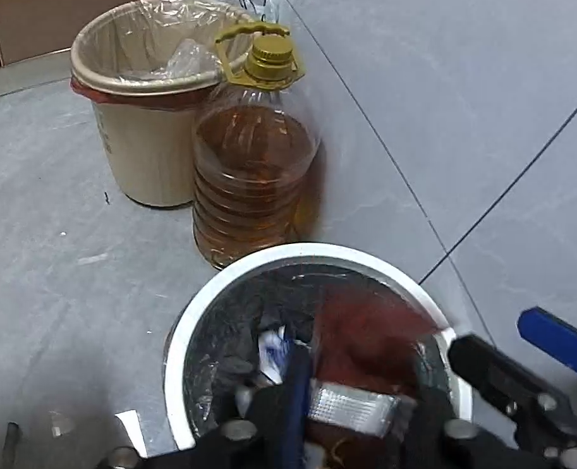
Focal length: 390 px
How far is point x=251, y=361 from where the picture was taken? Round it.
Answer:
0.39 meters.
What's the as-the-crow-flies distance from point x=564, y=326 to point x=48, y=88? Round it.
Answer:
1.04 meters.
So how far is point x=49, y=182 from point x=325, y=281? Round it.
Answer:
0.58 meters.
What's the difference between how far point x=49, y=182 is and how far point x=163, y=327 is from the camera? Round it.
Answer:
0.10 meters.
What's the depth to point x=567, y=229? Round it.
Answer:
0.19 meters.
